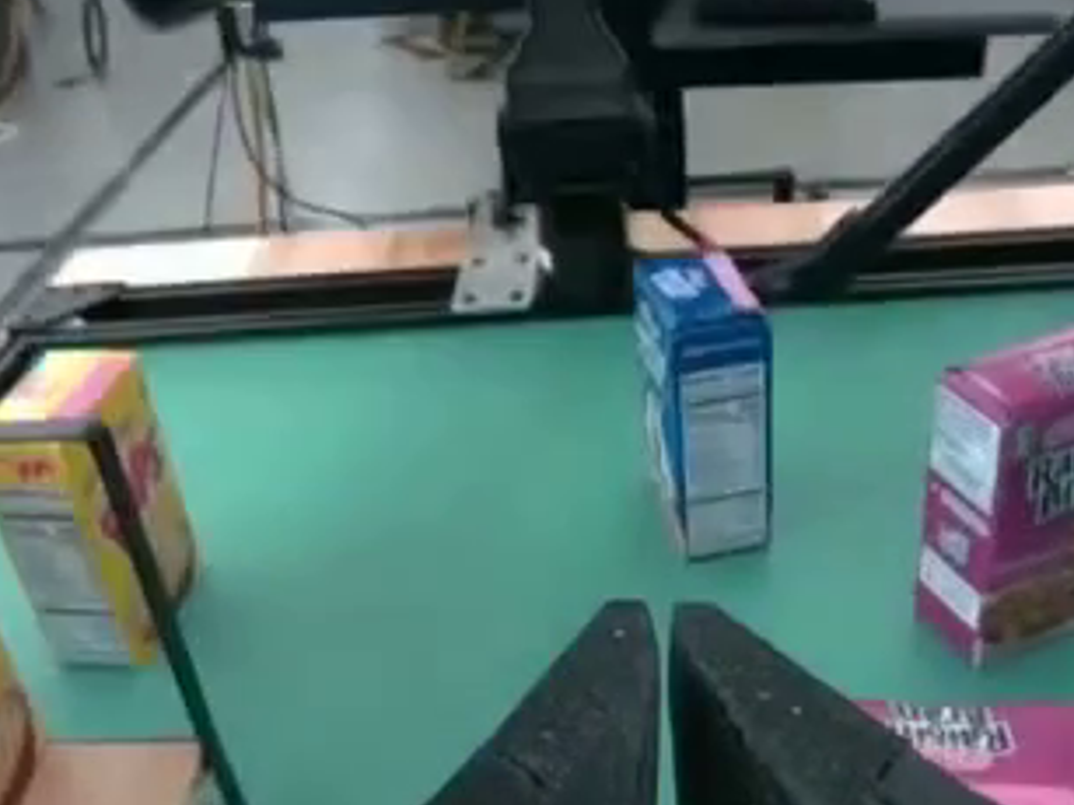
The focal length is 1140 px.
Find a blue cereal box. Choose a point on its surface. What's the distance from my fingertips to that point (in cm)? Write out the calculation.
Where the fingertips would meet: at (664, 650), depth: about 11.0 cm
Blue cereal box: at (701, 320), depth: about 46.1 cm
Forward = object depth - fingertip depth = 46.1 - 11.0 = 35.1 cm
Right of the fingertips: about 4.8 cm
Down from the fingertips: about -7.2 cm
Total distance = sqrt(forward^2 + right^2 + down^2) = sqrt(35.1^2 + 4.8^2 + (-7.2)^2) = 36.2 cm
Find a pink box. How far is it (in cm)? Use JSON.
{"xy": [1012, 750], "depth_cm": 27.0}
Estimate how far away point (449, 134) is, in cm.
341.1
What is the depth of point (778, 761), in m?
0.072
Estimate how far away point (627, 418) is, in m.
0.620
